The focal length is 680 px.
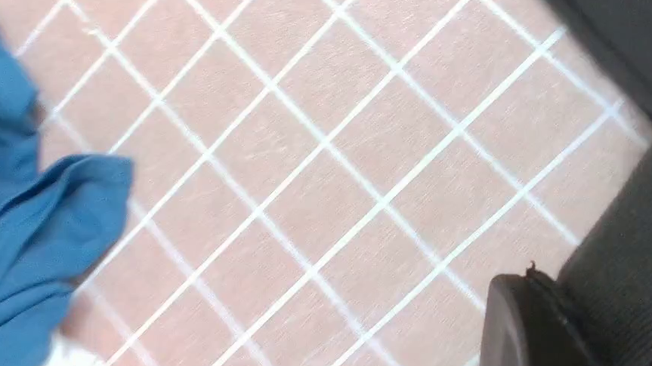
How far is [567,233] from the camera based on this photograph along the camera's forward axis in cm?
30.6

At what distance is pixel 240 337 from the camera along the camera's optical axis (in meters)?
0.35

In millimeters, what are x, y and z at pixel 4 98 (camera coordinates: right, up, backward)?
(-167, 44, -345)

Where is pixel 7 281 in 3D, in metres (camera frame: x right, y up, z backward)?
(-0.153, -0.047, -0.324)

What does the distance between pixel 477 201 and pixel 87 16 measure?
229mm

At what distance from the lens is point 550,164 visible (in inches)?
12.11

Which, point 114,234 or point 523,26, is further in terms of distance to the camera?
point 114,234

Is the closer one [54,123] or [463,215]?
[463,215]

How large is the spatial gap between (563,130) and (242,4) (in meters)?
0.17

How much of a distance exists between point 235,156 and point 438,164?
0.334 ft

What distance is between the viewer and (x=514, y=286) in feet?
0.37

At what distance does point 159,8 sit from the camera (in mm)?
355

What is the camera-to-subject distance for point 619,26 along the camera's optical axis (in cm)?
29.9

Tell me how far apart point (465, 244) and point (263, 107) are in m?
0.12

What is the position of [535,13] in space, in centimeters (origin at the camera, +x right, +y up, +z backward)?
(9.3, 7.6, -30.8)

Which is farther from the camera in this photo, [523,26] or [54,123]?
[54,123]

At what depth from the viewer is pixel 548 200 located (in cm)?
30.8

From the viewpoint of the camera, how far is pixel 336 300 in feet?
1.09

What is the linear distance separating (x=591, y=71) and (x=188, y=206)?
0.20 metres

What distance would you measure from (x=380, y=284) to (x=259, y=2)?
152 millimetres

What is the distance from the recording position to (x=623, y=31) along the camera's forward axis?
298 mm
